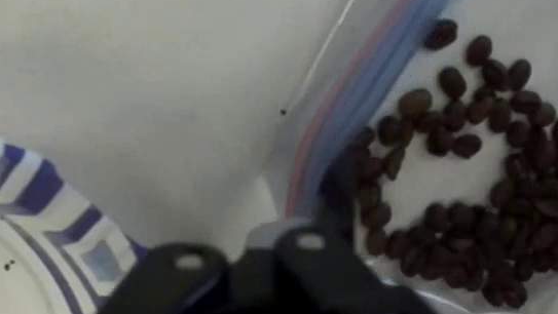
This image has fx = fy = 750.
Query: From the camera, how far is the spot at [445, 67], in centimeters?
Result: 21.7 centimeters
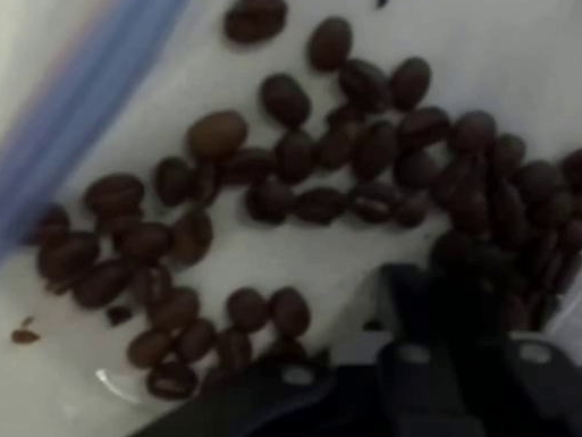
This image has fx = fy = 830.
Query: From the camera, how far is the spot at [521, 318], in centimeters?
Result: 18.0 centimeters
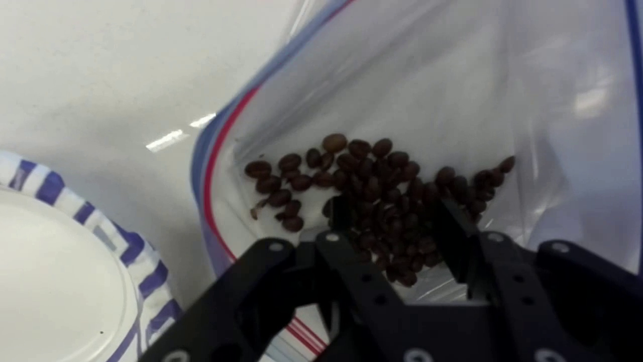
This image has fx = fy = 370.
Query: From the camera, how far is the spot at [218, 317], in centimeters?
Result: 8.8 centimeters
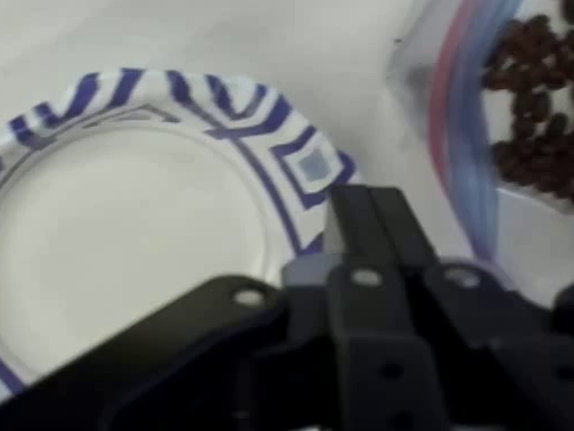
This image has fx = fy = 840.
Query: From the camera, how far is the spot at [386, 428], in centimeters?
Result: 9.0 centimeters
